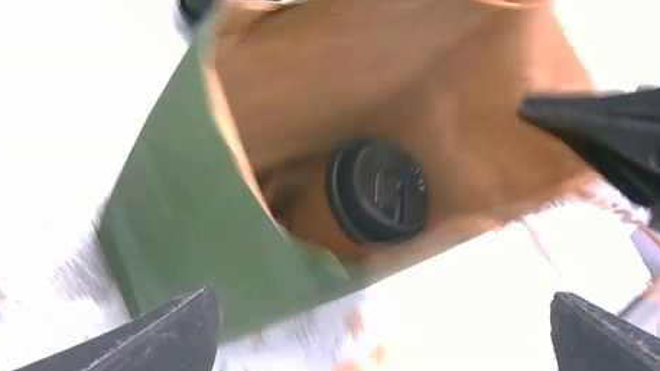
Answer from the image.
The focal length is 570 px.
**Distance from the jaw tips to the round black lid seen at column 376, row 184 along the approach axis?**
19.4 cm

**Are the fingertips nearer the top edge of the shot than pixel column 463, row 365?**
yes

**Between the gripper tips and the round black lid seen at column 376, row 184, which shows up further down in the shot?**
the gripper tips

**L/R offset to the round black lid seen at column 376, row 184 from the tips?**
left by 0.8 cm

